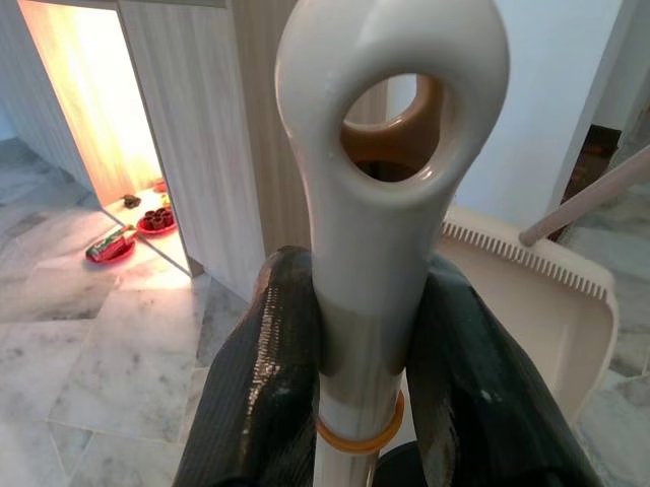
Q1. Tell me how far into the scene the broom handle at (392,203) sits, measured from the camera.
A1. 5.9 centimeters

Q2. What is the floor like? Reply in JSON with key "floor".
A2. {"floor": "grey and white marble-look tiles"}

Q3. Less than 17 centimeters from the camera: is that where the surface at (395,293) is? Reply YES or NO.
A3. YES

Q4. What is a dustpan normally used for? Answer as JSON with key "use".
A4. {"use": "collecting swept-up dust and debris"}

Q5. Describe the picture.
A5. Dark gripper fingers hold a pale handle with a hole in its end, with a cream dustpan behind it on a tiled floor and a lit nook holding red plates of items to the left.

